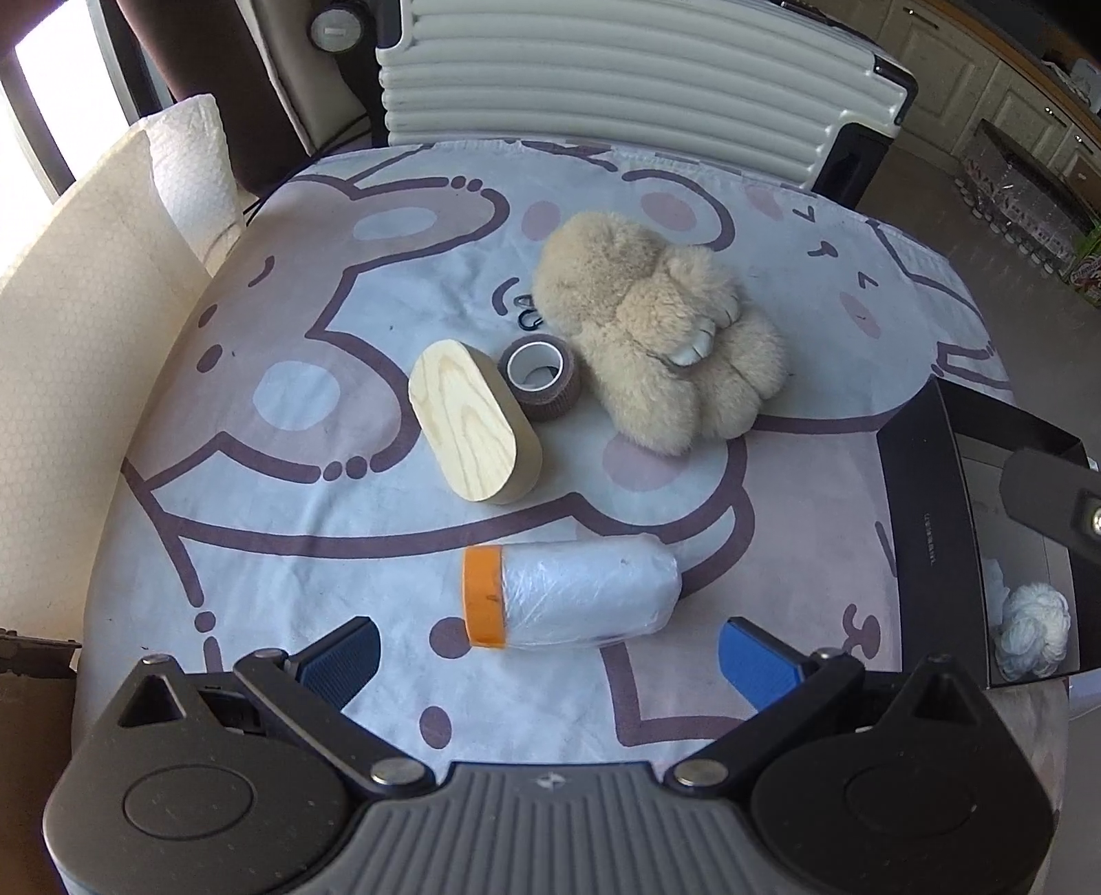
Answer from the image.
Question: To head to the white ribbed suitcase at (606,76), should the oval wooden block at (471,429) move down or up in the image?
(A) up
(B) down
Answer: (A) up

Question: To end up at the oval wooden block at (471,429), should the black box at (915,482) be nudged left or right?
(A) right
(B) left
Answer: (B) left

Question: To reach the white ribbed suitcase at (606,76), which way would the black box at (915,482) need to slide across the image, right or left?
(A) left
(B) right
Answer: (A) left

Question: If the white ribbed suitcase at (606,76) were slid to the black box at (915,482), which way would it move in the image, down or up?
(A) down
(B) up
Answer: (A) down

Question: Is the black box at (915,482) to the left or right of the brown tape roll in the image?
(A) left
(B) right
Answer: (B) right

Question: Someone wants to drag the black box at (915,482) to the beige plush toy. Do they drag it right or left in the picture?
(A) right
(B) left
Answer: (B) left

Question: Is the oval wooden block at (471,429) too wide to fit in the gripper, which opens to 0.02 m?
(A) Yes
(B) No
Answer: (A) Yes

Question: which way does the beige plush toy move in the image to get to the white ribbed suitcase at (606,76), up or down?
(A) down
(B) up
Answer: (B) up

